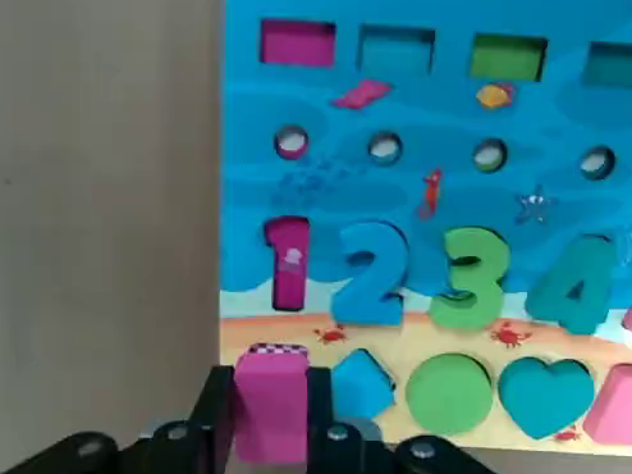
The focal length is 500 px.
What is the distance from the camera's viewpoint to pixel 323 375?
0.140 m

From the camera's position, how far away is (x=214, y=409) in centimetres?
12.2

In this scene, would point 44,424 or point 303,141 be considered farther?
point 44,424

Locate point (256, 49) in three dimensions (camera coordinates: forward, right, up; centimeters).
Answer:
(16.2, -2.0, 6.2)

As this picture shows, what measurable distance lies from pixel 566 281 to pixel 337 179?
0.311 feet

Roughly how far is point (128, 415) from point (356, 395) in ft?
0.338

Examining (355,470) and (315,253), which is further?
(315,253)

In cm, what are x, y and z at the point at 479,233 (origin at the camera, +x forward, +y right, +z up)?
(18.0, 5.9, 0.1)

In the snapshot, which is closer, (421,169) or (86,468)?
(86,468)

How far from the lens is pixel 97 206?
188 millimetres

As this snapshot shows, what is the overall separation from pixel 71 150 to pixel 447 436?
0.621 feet

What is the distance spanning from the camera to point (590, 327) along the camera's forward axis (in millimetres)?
195

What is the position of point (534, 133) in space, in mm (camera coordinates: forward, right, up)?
(172, 75, 35)

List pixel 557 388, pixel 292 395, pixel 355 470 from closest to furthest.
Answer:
pixel 355 470 → pixel 292 395 → pixel 557 388

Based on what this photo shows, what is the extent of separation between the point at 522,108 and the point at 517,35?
2.4 cm

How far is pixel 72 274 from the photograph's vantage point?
197 mm

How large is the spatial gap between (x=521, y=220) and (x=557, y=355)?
0.059m

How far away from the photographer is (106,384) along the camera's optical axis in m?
0.213

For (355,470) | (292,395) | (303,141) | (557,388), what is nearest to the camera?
(355,470)

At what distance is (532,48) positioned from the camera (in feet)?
0.543

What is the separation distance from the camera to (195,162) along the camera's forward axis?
18.4cm

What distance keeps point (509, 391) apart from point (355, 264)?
0.083m

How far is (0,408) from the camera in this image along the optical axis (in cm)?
21.4
